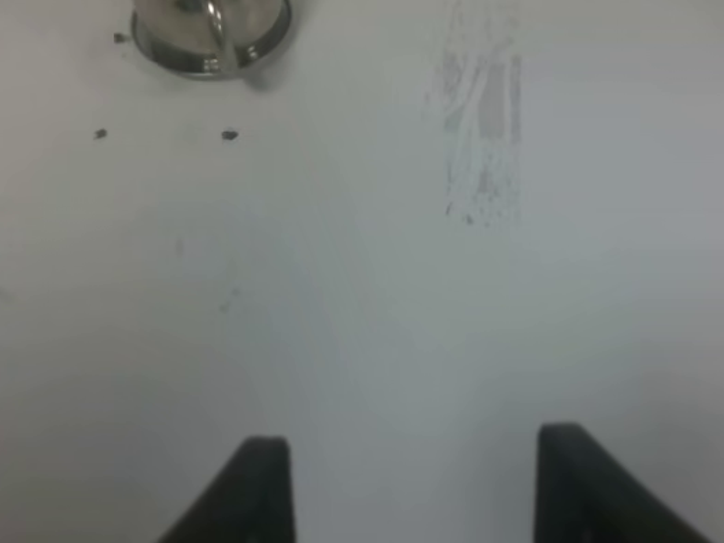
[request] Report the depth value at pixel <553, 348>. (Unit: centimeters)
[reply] 39.2
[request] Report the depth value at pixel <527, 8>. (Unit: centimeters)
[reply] 50.3
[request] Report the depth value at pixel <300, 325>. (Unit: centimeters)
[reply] 40.0
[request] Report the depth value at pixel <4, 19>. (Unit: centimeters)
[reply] 50.1
